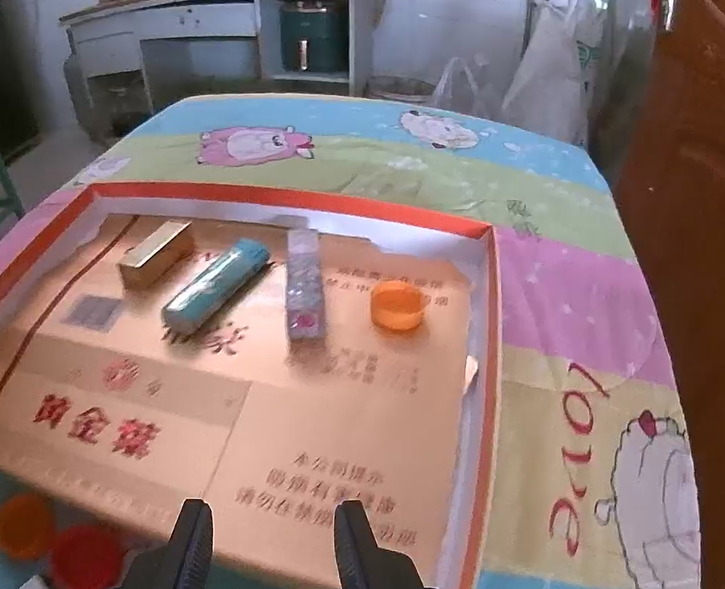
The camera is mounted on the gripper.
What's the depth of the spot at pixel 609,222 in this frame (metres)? 0.393 m
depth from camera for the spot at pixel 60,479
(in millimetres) 171 mm
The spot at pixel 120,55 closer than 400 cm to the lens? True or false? true
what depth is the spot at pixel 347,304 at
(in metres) 0.264 m
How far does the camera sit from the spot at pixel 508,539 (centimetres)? 17.4 cm
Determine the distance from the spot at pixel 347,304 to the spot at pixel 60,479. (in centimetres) 17.9 cm
